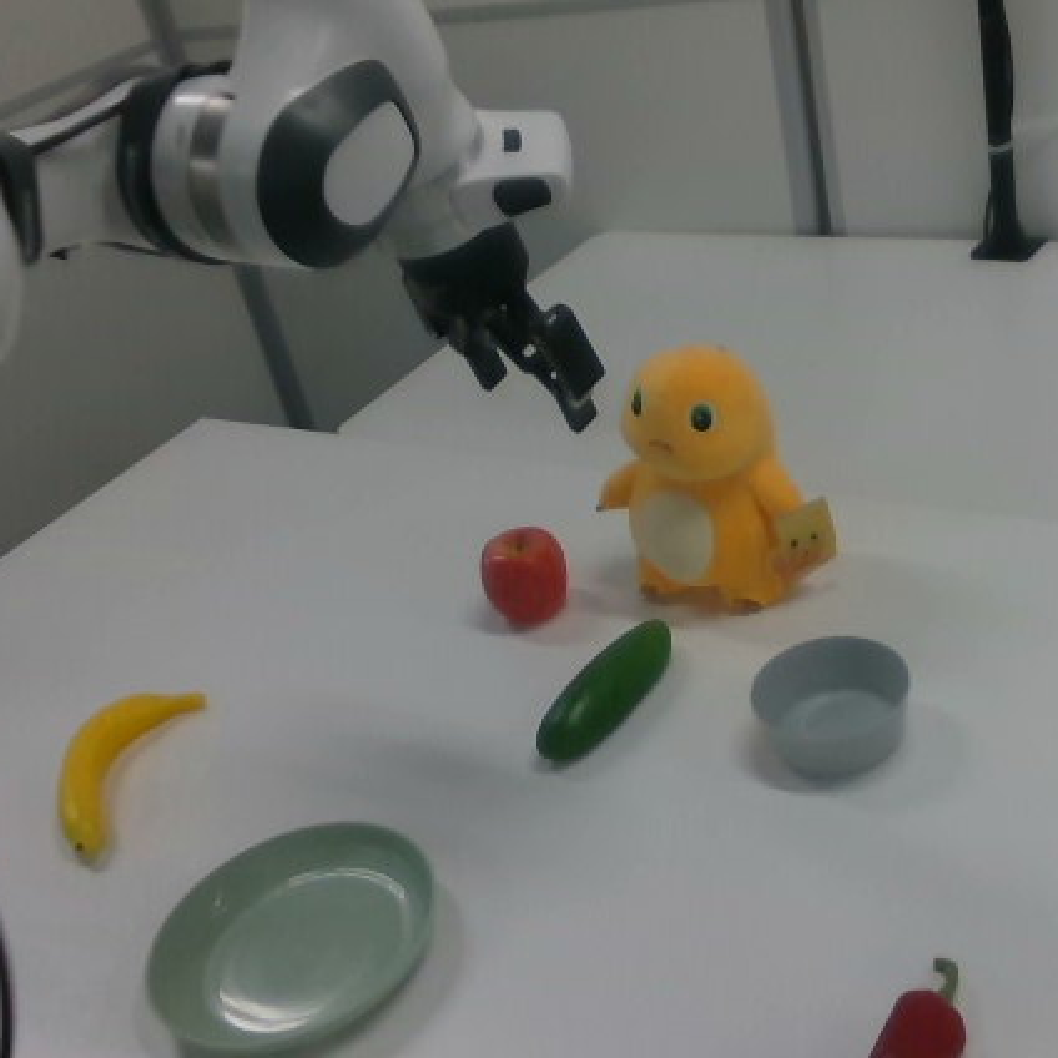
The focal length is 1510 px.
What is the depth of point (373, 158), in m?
0.781
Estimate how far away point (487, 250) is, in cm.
90.9
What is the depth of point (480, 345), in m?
1.044
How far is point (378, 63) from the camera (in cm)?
79.2
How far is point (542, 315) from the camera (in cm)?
93.7
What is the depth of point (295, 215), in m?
0.759
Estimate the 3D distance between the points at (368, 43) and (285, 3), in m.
0.045
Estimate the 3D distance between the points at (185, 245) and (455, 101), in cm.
17.2
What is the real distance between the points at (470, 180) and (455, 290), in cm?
7.9
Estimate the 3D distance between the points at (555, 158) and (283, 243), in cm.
18.1
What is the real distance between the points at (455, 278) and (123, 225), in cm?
19.2
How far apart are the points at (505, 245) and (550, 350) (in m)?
0.069
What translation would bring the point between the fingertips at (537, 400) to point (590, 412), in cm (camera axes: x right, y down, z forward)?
3.9, 1.2, -3.9
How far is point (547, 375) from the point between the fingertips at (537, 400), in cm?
7.4
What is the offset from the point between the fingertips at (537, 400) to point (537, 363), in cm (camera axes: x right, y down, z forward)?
0.7, -1.6, -7.4
